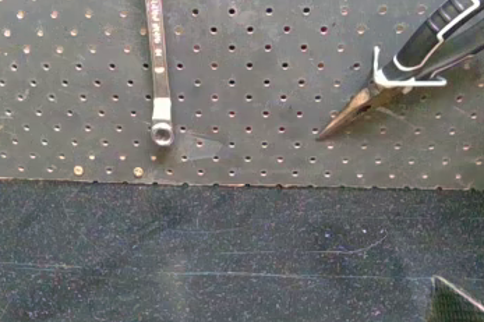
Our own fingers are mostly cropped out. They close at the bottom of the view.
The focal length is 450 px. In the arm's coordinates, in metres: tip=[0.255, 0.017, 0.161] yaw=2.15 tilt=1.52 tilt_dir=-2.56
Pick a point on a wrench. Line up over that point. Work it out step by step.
Wrench: at (156, 14)
Spot straight below the gripper: below the image
Offset right in the image ≈ -0.045 m
Offset up in the image ≈ 0.253 m
Image right, in the arm's axes = (cos(yaw), sin(yaw)) = (cos(2.15), sin(2.15)) = (-0.547, 0.837)
Image up, in the arm's axes = (-sin(yaw), cos(yaw)) = (-0.837, -0.547)
Move = offset right * image right + offset up * image up = -0.045 * (-0.547, 0.837) + 0.253 * (-0.837, -0.547) = (-0.187, -0.176) m
Target = tip + move = (0.255, 0.017) + (-0.187, -0.176) = (0.068, -0.159) m
Length of the move = sqrt((-0.187)^2 + (-0.176)^2) = 0.257 m
Lined up before moving (within 0.02 m)? 0.257 >= 0.02, so no
